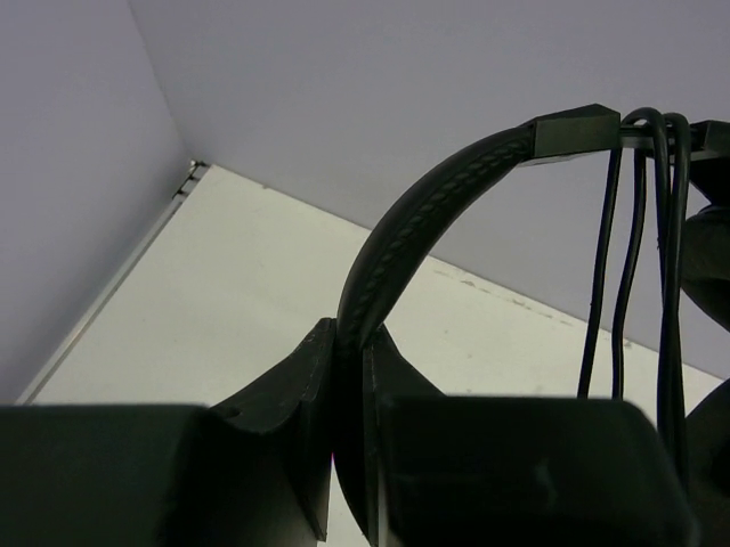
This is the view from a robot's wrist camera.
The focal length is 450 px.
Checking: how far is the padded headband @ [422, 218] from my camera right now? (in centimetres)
Approx. 11.2 centimetres.
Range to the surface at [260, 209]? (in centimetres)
Approx. 64.5 centimetres.
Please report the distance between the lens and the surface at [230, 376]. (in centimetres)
Approx. 54.2 centimetres.
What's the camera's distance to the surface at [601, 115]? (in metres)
Approx. 0.113 metres.
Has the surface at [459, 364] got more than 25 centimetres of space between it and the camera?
Yes.
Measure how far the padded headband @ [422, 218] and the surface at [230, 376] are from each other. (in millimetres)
Approx. 485 millimetres.
